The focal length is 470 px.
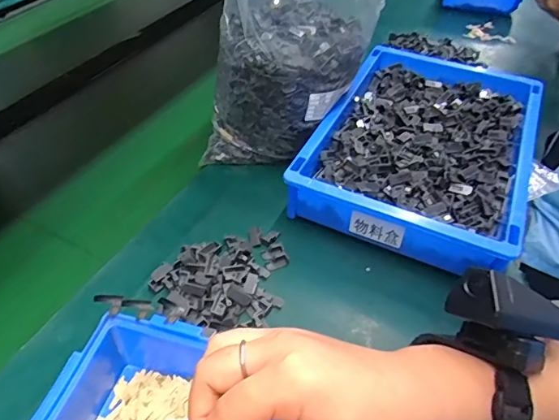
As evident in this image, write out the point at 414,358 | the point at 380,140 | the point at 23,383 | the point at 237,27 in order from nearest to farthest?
the point at 414,358 → the point at 23,383 → the point at 237,27 → the point at 380,140

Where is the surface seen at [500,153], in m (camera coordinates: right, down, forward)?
(0.238, -0.061, 0.518)

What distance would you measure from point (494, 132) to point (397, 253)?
0.201 meters

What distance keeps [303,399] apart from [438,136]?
15.80 inches

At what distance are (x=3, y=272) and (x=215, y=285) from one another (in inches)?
8.94

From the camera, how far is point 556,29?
774 millimetres

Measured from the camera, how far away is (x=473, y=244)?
39.6cm

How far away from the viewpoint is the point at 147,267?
1.473ft

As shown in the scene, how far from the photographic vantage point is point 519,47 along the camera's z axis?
82.6 centimetres

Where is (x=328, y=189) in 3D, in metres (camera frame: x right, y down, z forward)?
(0.045, -0.019, 0.438)

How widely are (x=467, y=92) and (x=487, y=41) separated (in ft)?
1.030

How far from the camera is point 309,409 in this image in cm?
21.2

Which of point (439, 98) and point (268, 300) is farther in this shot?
point (439, 98)

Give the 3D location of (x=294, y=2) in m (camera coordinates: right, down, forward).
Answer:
(0.017, -0.240, 0.535)

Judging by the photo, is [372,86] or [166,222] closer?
[166,222]

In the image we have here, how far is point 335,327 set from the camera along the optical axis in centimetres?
41.7

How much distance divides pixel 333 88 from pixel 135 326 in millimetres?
306

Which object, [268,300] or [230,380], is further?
[268,300]

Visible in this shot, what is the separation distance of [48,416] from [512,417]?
26.4 cm

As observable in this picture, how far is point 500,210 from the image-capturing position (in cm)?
46.2

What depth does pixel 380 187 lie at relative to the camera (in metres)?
0.478

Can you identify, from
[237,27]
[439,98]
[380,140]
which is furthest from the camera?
[439,98]

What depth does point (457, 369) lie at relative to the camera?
259 millimetres
